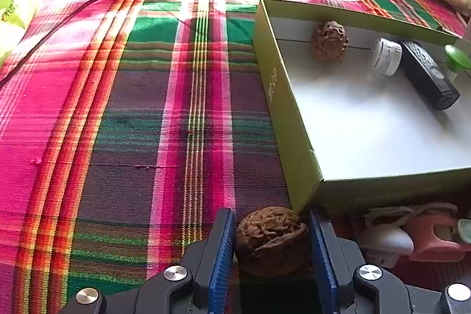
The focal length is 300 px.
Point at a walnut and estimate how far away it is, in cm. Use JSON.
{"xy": [271, 238], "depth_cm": 10.5}
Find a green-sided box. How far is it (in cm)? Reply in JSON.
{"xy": [360, 140], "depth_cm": 17.4}
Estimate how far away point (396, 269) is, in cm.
12.8
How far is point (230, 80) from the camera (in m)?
0.18
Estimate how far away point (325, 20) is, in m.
0.21
